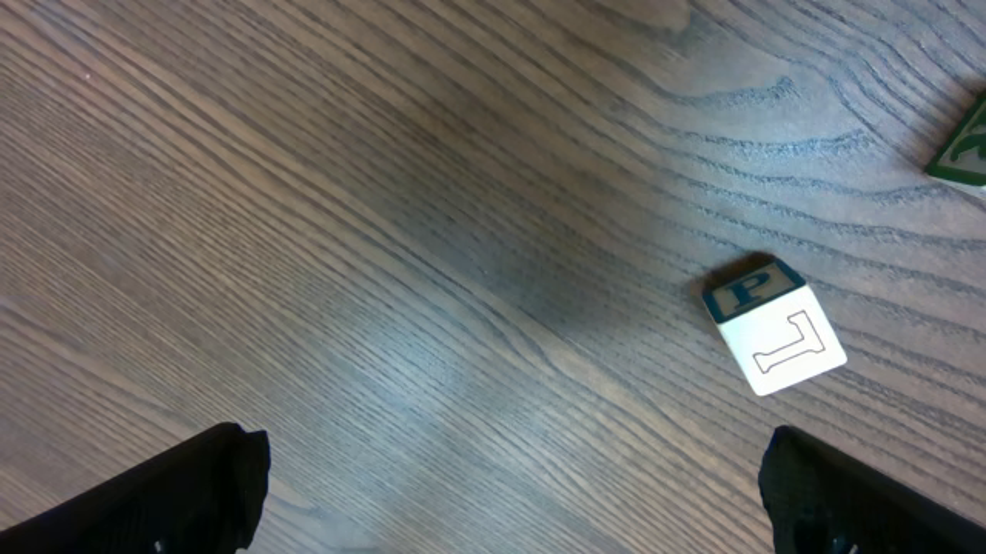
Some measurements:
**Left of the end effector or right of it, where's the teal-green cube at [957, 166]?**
Looks like right.

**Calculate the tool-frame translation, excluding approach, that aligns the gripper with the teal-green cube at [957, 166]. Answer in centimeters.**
It's 13.7 cm right and 3.7 cm up in the gripper's frame.

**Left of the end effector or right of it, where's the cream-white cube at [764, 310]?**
Looks like right.

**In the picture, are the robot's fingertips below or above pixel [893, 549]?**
In the picture, the robot's fingertips are above pixel [893, 549].

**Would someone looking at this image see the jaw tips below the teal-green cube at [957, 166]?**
Yes.

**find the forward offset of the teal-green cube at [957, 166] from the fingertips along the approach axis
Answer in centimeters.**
Approximately 7.5 cm.

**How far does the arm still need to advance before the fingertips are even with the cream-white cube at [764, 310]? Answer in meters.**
I'd say 0.065 m.

